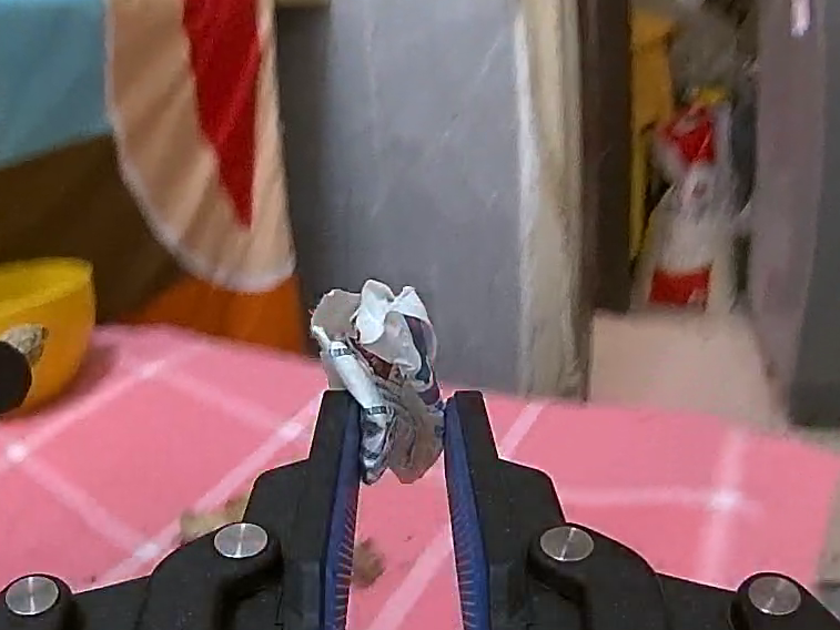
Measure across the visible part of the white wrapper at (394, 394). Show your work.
Actual size ≈ 3.7 cm
Opposite edges: (360, 293), (422, 474)
Size in the image = √((422 - 360)² + (474 - 293)²) = 191 px
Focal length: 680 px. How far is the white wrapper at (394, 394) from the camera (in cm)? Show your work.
Depth = focal length × actual size / size in the image = 680 × 3.7 / 191 = 13.2 cm
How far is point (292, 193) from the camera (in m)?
0.809
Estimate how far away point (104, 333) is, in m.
0.460
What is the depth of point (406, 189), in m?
0.752
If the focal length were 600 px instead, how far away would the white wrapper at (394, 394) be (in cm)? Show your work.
Depth = focal length × actual size / size in the image = 600 × 3.7 / 191 = 11.6 cm
